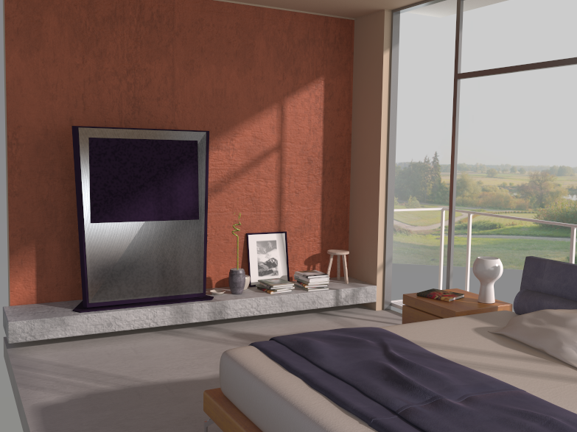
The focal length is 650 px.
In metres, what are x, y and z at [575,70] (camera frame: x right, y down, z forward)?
(9.82, -4.99, 21.80)

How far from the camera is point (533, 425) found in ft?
8.45

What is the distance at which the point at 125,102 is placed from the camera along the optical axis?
6156 millimetres

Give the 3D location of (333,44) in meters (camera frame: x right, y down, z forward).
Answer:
(0.49, -1.87, 7.08)

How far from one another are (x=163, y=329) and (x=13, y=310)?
129 cm

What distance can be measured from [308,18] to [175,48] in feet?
4.93

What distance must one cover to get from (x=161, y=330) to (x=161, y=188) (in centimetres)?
132

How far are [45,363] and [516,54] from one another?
2074cm

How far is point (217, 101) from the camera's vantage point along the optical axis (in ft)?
21.5

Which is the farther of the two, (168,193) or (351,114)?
(351,114)

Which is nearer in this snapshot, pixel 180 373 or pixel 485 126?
pixel 180 373

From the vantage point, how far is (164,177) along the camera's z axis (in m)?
5.96

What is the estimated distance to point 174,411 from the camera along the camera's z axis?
425 cm

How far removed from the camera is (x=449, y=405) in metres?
2.76

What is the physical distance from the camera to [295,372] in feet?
10.7

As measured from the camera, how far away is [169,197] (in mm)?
5984

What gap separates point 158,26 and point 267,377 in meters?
4.10

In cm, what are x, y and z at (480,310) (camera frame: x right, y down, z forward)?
(141, 69, 472)

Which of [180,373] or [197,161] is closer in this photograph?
[180,373]

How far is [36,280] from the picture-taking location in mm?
5961

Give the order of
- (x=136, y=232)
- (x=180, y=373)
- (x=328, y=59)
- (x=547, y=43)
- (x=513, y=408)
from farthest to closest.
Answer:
(x=547, y=43) → (x=328, y=59) → (x=136, y=232) → (x=180, y=373) → (x=513, y=408)

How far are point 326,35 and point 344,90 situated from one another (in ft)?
2.05

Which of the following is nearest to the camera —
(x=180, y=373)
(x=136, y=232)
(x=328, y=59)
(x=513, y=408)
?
(x=513, y=408)
